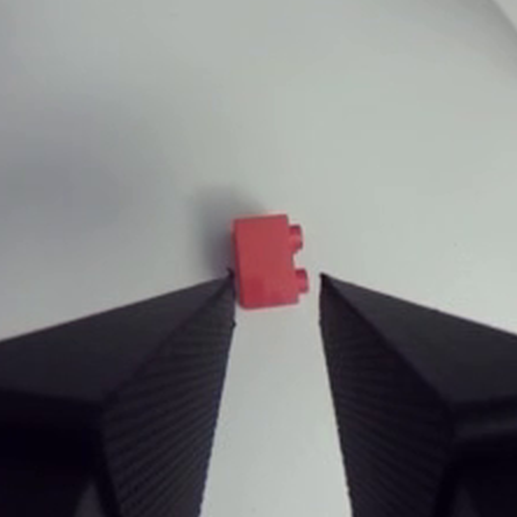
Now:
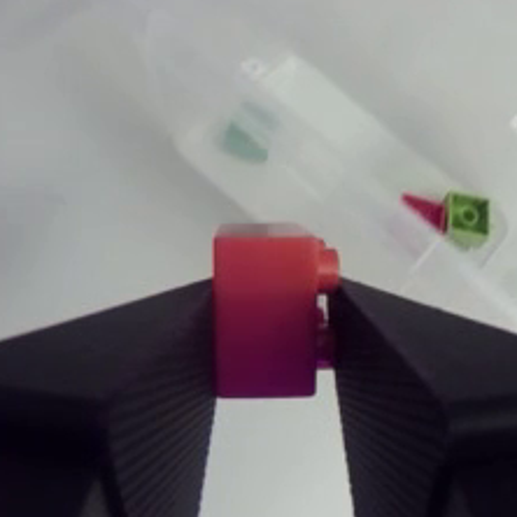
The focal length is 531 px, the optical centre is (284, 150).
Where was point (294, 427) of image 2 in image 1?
[458, 185]
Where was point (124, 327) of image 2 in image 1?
on the gripper
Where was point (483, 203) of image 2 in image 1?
out of view
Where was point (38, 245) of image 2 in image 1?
out of view
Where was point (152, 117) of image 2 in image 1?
out of view
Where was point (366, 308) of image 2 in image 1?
on the gripper
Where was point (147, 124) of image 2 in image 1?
out of view
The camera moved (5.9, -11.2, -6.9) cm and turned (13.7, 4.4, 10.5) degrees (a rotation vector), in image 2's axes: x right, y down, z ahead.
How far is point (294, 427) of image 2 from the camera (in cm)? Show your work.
In image 1: (458, 185)
Lens distortion: too large to triangulate
Estimated depth ≈ 29.0 cm
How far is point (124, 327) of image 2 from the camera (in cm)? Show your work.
In image 1: it moves with the camera, so can't triangulate
Estimated depth ≈ 6.7 cm
